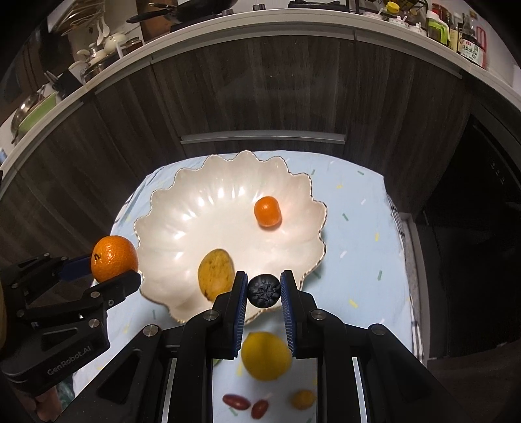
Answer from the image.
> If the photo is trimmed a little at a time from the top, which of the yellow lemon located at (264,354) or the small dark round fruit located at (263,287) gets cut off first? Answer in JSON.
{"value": "the small dark round fruit"}
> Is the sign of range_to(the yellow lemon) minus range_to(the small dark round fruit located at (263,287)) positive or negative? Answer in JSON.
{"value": "positive"}
